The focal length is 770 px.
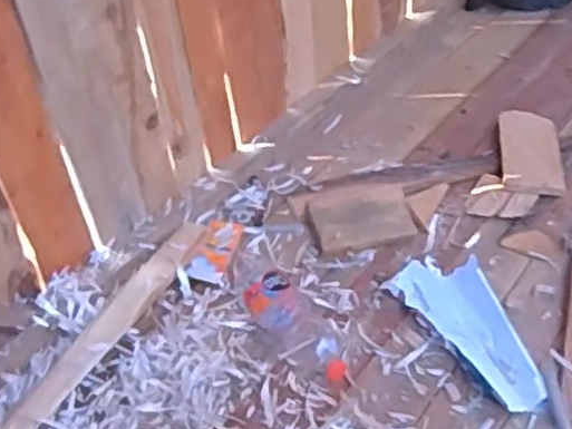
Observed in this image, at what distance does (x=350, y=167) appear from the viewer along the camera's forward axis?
1.275 m

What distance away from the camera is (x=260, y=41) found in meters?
1.210

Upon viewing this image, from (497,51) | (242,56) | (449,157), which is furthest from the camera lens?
(497,51)

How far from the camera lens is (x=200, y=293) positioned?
3.505 feet

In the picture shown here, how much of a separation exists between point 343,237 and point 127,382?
1.243ft

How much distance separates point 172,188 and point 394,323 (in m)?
0.393

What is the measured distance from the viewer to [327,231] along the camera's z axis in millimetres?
1145

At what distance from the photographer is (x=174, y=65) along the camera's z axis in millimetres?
1079

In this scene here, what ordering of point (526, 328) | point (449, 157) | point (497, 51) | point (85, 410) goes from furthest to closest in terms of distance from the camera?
point (497, 51), point (449, 157), point (526, 328), point (85, 410)

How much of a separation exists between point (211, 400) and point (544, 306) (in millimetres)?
469

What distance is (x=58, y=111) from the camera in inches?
37.00

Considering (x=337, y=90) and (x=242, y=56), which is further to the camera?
(x=337, y=90)

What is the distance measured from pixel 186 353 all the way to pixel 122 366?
0.271 ft

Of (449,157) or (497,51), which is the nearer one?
(449,157)

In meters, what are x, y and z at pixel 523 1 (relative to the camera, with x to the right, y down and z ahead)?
(0.535, -0.480, 1.722)

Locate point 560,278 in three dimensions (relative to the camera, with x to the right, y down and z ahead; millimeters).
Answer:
(390, 90, 1089)

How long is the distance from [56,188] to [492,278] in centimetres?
61.1

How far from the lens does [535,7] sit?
172.1 centimetres

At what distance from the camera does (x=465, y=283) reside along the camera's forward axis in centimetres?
106.4

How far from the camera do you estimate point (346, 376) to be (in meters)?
0.971

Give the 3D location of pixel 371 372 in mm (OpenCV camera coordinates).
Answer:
(109, 201, 981)

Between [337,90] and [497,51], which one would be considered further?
[497,51]

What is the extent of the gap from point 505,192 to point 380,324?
1.061 ft
